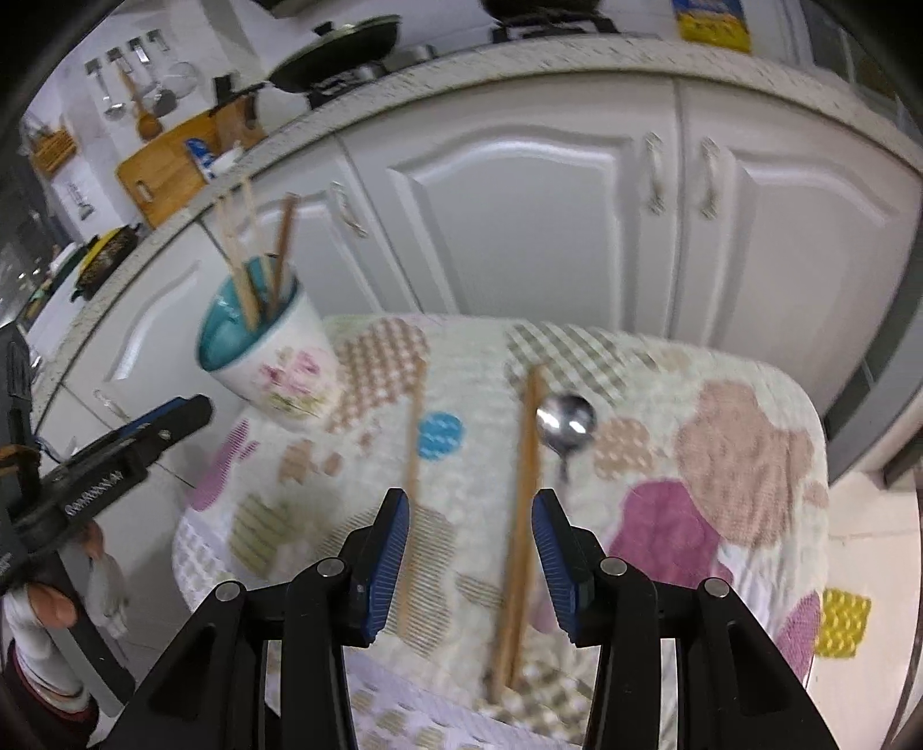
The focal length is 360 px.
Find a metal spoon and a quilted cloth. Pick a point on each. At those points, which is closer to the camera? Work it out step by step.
Metal spoon: at (566, 424), depth ≈ 24.3 cm
Quilted cloth: at (721, 462), depth ≈ 19.5 cm
Depths: 19.5 < 24.3
Closer to the camera: quilted cloth
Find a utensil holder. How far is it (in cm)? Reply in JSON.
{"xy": [271, 358], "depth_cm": 24.8}
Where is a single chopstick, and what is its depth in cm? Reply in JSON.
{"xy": [411, 462], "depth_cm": 26.8}
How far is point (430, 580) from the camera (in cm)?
21.1
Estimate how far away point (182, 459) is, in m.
0.604
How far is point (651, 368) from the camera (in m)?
0.252
